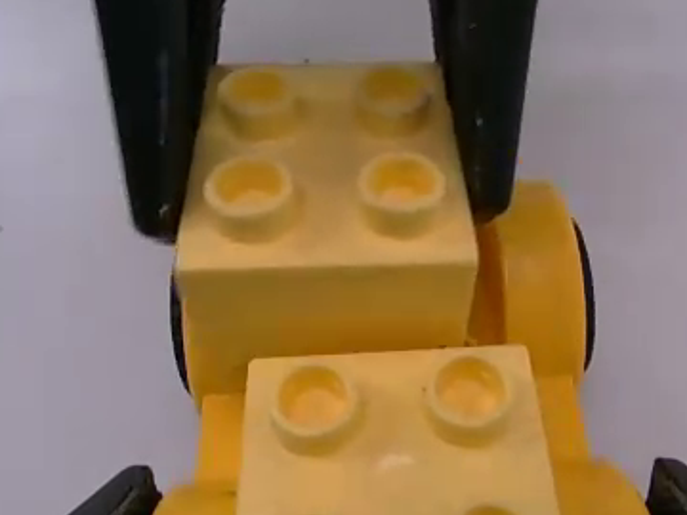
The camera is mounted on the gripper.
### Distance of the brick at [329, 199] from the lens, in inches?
About 3.3 inches from the camera.

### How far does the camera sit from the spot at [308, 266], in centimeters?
Roughly 8.0 centimeters from the viewpoint.

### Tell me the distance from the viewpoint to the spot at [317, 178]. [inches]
Roughly 3.4 inches from the viewpoint.

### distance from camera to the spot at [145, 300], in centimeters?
14.3 centimeters.

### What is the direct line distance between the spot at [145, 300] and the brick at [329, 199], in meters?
About 0.069 meters, straight-line.

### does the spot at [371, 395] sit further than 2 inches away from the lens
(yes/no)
Yes.

